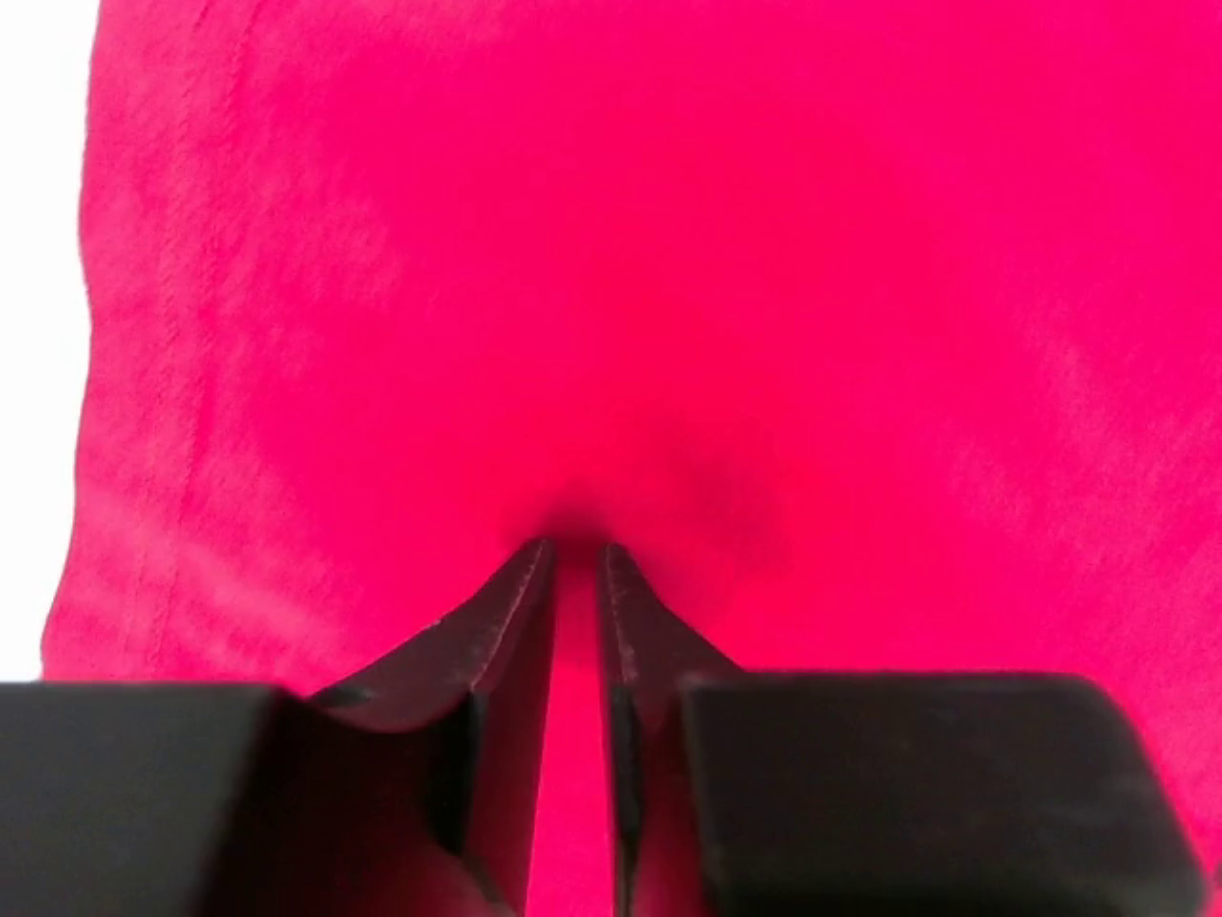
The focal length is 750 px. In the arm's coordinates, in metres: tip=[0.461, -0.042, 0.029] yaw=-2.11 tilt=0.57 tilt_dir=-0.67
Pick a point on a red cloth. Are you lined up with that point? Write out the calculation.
Red cloth: pixel (821, 304)
Where the gripper would land: (575, 553)
Gap right in the image ~ 0.045 m
Gap up in the image ~ 0.049 m
Image right, in the arm's axes = (cos(yaw), sin(yaw)) = (cos(-2.11), sin(-2.11)) = (-0.513, -0.858)
Image up, in the arm's axes = (-sin(yaw), cos(yaw)) = (0.858, -0.513)
Move = gap right * image right + gap up * image up = 0.045 * (-0.513, -0.858) + 0.049 * (0.858, -0.513) = (0.019, -0.064) m
Goal = tip + move = (0.461, -0.042) + (0.019, -0.064) = (0.480, -0.106) m
Length of the move = sqrt(0.019**2 + (-0.064)**2) = 0.067 m
Lined up (within 0.02 m)? 0.067 >= 0.02, so no
